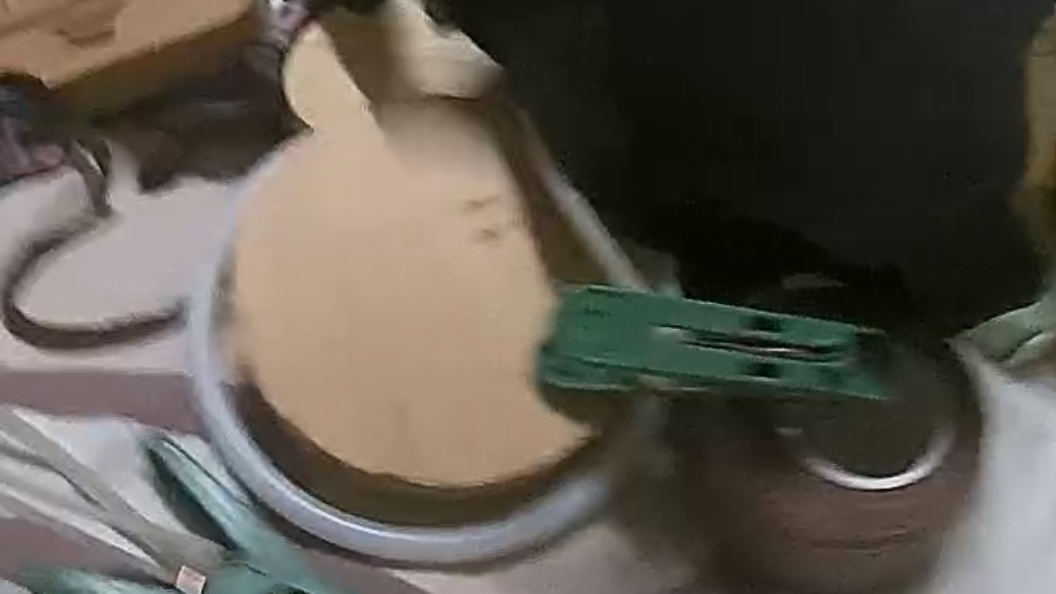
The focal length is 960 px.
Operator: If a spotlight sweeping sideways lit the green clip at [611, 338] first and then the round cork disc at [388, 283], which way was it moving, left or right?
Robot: left
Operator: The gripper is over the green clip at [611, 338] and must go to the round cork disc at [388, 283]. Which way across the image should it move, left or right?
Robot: left
